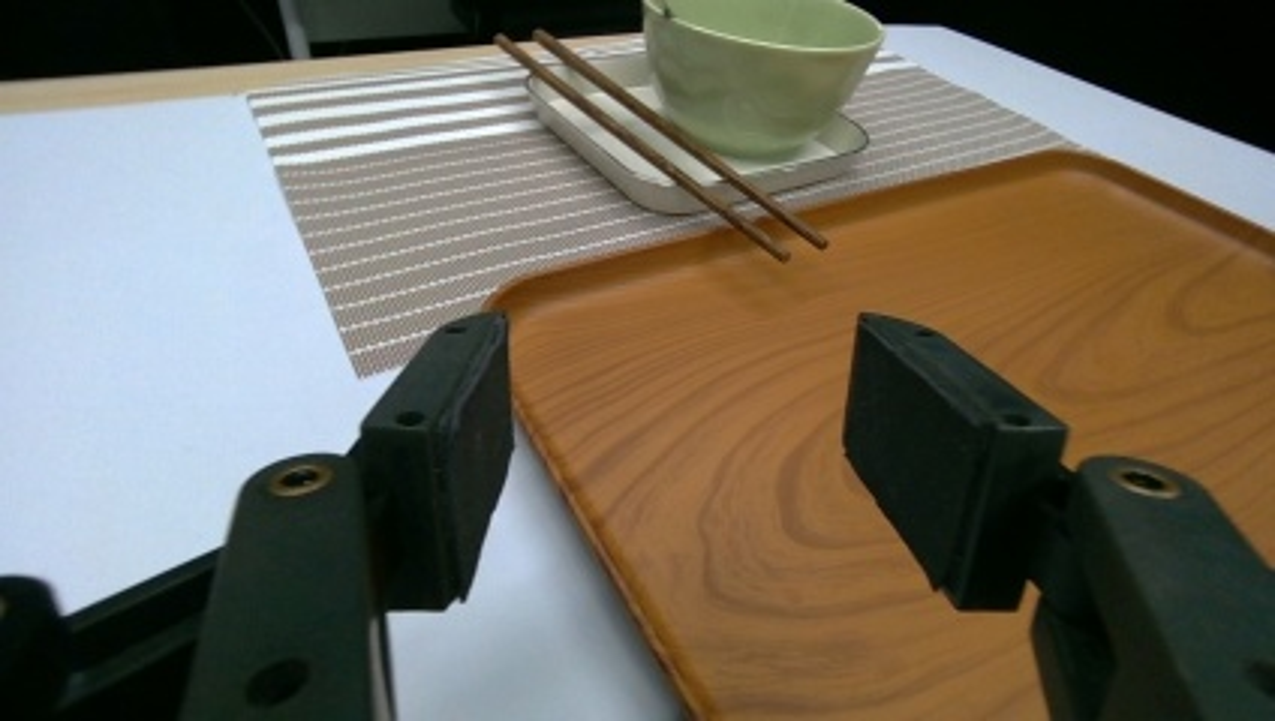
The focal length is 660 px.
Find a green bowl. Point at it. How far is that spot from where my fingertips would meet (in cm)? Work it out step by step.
Where the fingertips would meet: pixel (695, 372), depth ≈ 11.2 cm
Green bowl: pixel (759, 61), depth ≈ 28.6 cm
Forward = object depth - fingertip depth = 28.6 - 11.2 = 17.4 cm
Right of the fingertips ≈ 4.4 cm
Down from the fingertips ≈ -13.4 cm
Straight-line distance = sqrt(forward^2 + right^2 + down^2) = sqrt(17.4^2 + 4.4^2 + (-13.4)^2) = 22.4 cm
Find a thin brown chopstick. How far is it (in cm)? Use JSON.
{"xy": [506, 43], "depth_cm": 38.7}
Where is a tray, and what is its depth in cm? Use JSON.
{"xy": [1096, 280], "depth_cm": 29.0}
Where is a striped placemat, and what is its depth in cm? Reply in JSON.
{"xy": [443, 199], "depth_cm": 28.8}
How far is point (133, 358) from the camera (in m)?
0.198
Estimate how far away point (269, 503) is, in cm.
6.6
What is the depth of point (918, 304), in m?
0.261
